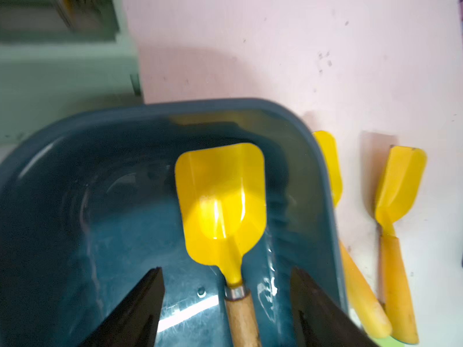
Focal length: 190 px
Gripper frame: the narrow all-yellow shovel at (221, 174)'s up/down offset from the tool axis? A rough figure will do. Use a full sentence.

In the wrist view, the vertical jog that puts the tool tip in line with the narrow all-yellow shovel at (221, 174) is 21 mm up.

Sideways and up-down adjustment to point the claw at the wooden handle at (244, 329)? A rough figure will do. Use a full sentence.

You point straight at the wooden handle at (244, 329) after moving 14 mm right and 74 mm down.

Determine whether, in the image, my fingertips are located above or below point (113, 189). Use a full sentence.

In the image, the fingertips are below point (113, 189).

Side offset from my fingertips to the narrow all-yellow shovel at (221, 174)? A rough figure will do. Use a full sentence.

Lining my fingers up with the narrow all-yellow shovel at (221, 174) takes a sideways move of 3 mm left.

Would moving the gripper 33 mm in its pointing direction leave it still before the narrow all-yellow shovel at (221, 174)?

yep

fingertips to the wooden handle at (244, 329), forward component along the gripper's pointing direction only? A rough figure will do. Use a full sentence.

Counting only the direction the gripper points, the wooden handle at (244, 329) is ahead of the jaw tips by 16 mm.

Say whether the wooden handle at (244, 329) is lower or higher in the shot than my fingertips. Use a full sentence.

The wooden handle at (244, 329) is lower in the shot.

